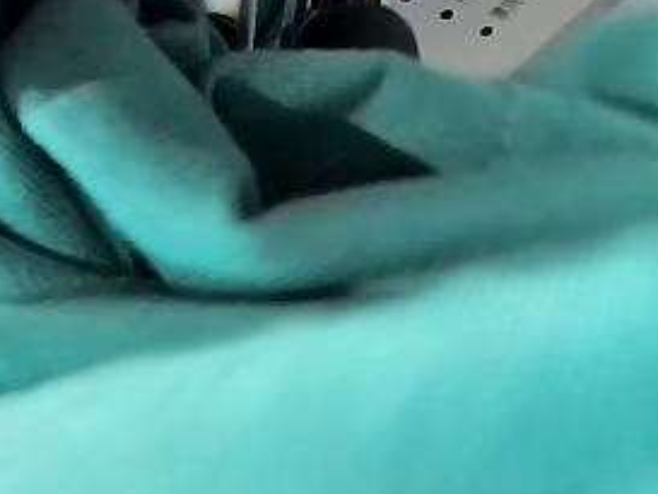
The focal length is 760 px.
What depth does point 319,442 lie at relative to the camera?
71 mm

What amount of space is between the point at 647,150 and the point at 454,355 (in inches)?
1.15

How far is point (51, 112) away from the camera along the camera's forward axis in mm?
65

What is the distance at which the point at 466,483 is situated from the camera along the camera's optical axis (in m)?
0.075

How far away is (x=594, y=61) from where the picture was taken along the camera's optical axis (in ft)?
0.296

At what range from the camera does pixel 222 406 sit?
0.069 m

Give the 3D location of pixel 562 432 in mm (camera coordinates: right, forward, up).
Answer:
(20, 76, -17)

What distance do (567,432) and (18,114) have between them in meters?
0.057

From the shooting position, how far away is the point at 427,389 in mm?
74

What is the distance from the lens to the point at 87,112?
0.214 ft

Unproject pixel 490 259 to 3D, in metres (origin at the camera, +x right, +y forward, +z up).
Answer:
(0.015, 0.080, -0.001)

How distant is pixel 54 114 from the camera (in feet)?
0.212

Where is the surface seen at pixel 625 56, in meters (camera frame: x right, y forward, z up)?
(0.030, 0.090, 0.020)

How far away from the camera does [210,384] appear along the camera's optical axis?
0.069 meters
